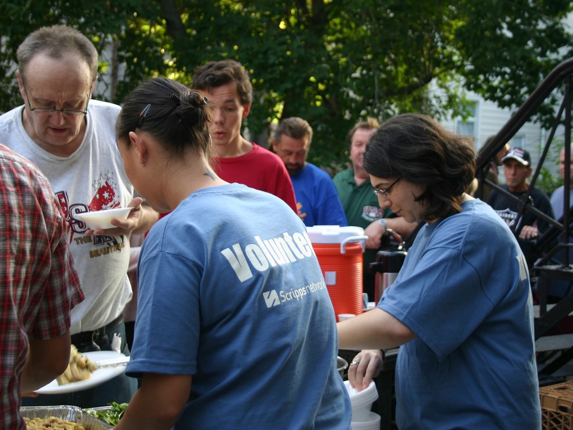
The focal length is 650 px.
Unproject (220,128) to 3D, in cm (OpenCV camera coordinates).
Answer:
(-35, -46, 346)

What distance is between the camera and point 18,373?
1469 millimetres

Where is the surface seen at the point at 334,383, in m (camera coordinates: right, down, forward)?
(0.14, 0.48, 1.84)

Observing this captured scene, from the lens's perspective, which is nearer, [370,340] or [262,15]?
[370,340]

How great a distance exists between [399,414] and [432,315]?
1.69 feet

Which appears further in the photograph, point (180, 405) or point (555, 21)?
point (555, 21)

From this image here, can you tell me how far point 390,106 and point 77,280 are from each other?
389 inches

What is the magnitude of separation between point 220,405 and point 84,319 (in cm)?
145

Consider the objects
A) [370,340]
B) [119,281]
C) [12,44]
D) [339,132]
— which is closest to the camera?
[370,340]

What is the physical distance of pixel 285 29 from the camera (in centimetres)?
990

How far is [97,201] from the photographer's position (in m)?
2.84

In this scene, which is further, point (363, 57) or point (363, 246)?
point (363, 57)

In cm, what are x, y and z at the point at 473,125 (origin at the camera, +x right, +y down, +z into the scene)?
(637, -304, 2214)

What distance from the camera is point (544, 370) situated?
4.45 meters

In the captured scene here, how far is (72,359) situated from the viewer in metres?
2.39

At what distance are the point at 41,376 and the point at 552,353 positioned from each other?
3.91m

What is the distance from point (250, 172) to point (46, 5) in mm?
6497

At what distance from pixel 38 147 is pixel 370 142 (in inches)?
54.4

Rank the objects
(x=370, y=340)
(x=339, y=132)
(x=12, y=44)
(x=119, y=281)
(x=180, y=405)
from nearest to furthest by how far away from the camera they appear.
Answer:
(x=180, y=405)
(x=370, y=340)
(x=119, y=281)
(x=12, y=44)
(x=339, y=132)

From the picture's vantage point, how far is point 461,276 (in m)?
2.13

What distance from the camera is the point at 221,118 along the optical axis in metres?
3.46

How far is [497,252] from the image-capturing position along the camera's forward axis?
7.09ft

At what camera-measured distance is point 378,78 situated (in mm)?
10508
